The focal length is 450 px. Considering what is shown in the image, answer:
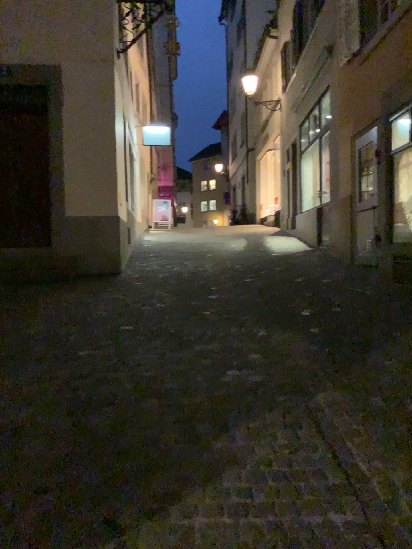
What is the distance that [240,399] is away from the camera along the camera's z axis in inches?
111

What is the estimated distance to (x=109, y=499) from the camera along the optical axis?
1879 millimetres

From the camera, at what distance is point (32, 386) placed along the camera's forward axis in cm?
292

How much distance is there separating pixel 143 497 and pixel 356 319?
10.2 ft

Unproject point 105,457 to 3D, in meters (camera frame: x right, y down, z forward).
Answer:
(-0.48, 0.91, 2.18)

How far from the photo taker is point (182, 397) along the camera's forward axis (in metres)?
2.83

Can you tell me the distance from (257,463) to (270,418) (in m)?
0.46

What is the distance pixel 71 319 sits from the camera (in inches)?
171

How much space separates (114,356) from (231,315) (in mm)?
1547

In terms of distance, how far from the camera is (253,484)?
199 cm

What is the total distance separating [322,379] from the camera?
3.12 metres

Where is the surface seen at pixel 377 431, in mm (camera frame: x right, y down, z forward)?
(929, 876, 2438)

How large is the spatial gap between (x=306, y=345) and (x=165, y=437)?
180 cm

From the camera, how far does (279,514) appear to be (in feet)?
5.93

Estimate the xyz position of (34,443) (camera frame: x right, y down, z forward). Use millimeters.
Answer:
(-854, 878, 2266)

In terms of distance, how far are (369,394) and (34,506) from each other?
2021 mm

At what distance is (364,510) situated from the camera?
1.84 meters
